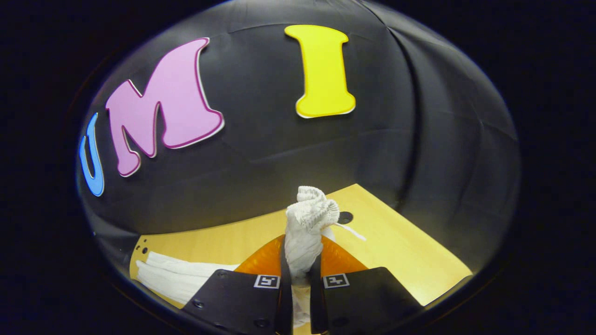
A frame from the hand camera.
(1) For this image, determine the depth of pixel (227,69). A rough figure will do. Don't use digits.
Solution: Ten inches
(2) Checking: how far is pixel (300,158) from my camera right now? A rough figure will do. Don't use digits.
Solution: Nineteen inches
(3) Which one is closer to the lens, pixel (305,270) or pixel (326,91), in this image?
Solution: Pixel (305,270)
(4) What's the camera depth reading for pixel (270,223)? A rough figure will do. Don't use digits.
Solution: Twenty inches
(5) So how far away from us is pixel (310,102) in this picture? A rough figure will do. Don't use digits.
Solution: Fifteen inches
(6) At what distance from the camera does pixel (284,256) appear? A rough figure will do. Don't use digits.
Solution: Three inches
